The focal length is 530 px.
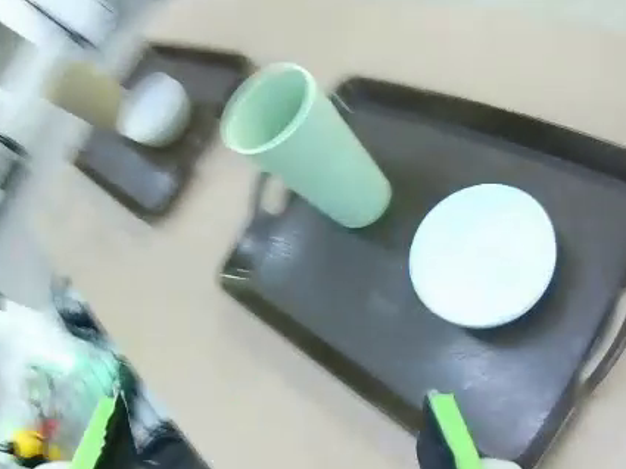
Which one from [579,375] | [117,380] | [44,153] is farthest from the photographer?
[44,153]

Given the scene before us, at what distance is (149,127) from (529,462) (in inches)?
26.28

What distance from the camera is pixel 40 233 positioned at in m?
0.953

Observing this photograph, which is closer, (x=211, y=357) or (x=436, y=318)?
(x=436, y=318)

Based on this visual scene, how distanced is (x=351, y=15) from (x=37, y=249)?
284.8cm

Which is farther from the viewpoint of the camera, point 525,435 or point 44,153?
point 44,153

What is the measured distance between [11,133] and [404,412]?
441.1cm

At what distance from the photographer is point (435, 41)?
1.884ft

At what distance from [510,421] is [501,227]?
0.147 m

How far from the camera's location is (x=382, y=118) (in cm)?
57.2

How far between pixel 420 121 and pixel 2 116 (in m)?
4.239

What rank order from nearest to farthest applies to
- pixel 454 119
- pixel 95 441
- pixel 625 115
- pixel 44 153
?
pixel 95 441 < pixel 625 115 < pixel 454 119 < pixel 44 153

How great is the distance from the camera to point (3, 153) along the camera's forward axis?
3.836 metres

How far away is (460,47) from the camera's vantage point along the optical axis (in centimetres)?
55.0

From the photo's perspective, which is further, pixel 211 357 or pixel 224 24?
pixel 224 24

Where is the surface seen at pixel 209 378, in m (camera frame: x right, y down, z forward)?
(-0.111, 0.156, 0.557)

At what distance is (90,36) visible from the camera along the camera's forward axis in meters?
3.999

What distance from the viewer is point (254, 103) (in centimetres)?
45.1

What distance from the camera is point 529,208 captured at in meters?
0.384

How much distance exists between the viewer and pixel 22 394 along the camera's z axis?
91.8 cm

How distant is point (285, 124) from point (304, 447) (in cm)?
29.2

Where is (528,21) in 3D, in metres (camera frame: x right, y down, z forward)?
(0.233, -0.228, 0.512)

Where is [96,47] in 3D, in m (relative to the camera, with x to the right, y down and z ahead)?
(-1.635, -1.456, 3.704)
